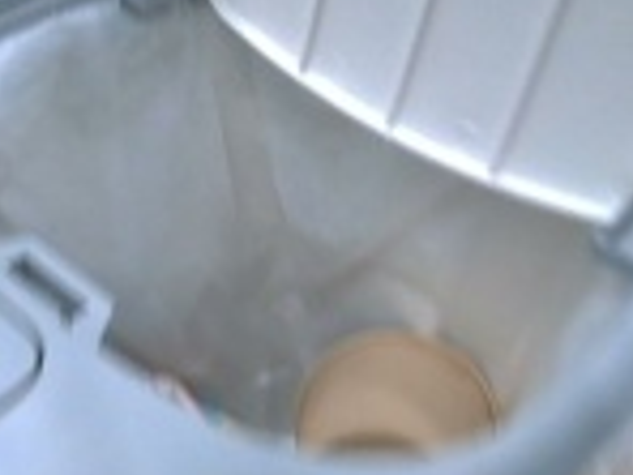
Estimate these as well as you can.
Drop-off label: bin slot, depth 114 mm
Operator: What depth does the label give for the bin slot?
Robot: The label gives a depth of 114 mm for the bin slot.
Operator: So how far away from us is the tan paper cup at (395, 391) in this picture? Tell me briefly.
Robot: The camera is 13.7in from the tan paper cup at (395, 391).
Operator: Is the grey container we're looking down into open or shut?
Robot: Open
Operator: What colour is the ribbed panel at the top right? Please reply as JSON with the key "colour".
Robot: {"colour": "white"}
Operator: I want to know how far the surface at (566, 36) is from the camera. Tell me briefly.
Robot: Roughly 8.8in.
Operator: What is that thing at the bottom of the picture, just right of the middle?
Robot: It is a round, tan object that looks like a paper cup or bowl.
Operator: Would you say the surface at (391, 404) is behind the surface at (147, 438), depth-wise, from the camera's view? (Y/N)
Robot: Y
